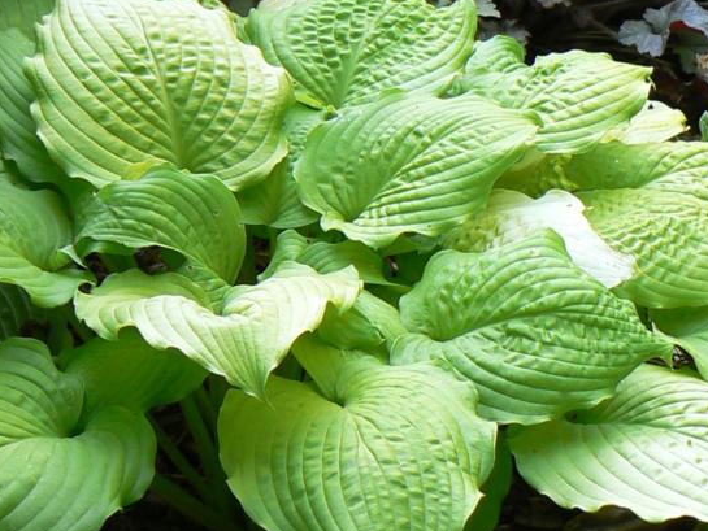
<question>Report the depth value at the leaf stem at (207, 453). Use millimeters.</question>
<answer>1251 mm</answer>
